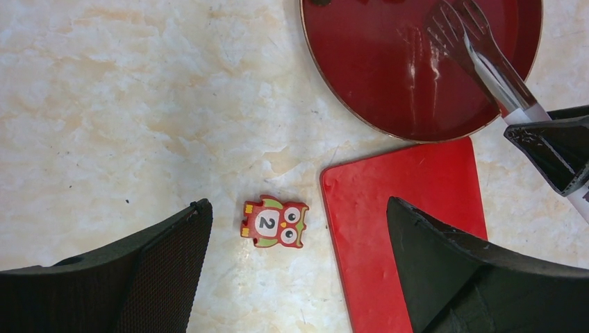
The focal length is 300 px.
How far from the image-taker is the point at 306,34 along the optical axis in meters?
0.308

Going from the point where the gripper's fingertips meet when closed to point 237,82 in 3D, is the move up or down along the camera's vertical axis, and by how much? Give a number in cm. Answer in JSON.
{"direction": "up", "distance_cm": 11.0}

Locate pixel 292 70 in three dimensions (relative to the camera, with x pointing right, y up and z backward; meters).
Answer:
(-0.008, 0.107, -0.333)

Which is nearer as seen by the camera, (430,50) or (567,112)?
(567,112)

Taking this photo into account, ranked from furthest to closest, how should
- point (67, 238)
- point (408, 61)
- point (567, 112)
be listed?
point (408, 61), point (67, 238), point (567, 112)

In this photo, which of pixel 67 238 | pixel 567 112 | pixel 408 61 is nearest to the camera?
pixel 567 112

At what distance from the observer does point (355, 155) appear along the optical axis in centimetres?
35.5

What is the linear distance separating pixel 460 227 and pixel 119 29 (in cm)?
45.1

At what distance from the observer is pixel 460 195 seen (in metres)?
0.378

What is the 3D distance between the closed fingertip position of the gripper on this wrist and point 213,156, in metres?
0.199

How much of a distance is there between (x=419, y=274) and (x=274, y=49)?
0.937ft

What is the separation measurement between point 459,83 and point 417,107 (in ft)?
0.215

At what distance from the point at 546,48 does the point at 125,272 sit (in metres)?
0.529

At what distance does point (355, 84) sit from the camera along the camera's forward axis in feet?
1.133

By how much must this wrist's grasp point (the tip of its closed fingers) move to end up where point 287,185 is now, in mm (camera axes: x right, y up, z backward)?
(-14, -2, -192)

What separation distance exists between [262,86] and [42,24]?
21.5cm

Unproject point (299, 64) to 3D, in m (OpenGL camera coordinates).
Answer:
(0.000, 0.114, -0.335)

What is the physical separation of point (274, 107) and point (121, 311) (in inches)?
10.99

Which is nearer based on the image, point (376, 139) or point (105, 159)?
point (105, 159)

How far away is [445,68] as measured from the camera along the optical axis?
367mm

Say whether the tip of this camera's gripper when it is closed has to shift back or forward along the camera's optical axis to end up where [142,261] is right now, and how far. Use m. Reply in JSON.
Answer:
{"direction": "back", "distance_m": 0.067}

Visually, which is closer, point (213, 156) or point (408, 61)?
point (213, 156)

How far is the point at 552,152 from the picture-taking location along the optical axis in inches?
10.04

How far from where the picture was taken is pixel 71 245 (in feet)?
0.987

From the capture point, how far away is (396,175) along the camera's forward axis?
0.358m

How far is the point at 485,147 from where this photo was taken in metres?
0.390

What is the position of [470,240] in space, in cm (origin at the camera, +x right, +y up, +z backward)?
(5.2, -2.3, -9.1)
